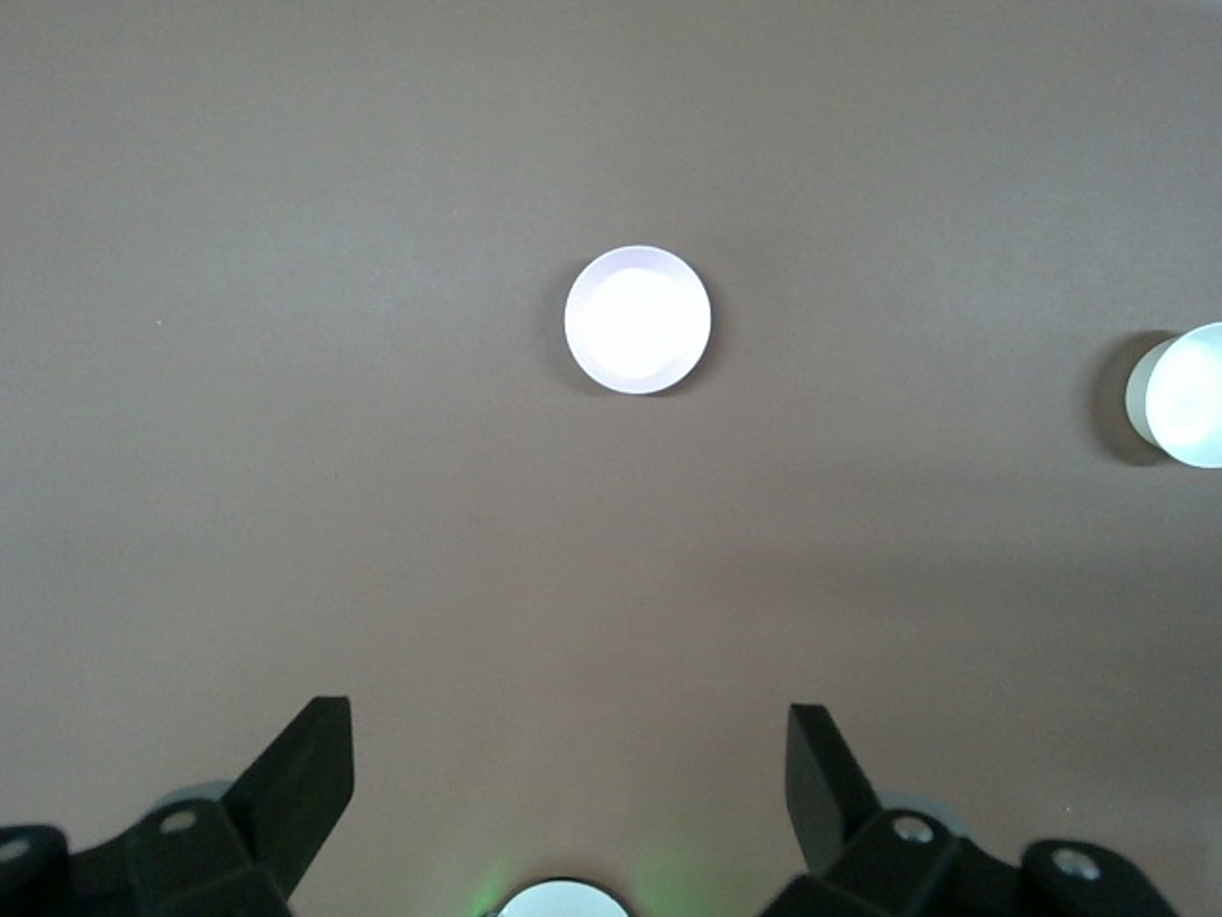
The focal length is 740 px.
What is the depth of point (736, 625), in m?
0.690
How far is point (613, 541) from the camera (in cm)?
68.2
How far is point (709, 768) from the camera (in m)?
0.712
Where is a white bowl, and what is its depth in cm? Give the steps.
Pixel: (638, 316)
Edges: (637, 247), (637, 392)
Apparent size = 392 - 247 = 145 px
Real size ~ 12.3 cm
Depth = focal length * real size / apparent size = 740 * 12.3 / 145 = 62.8 cm
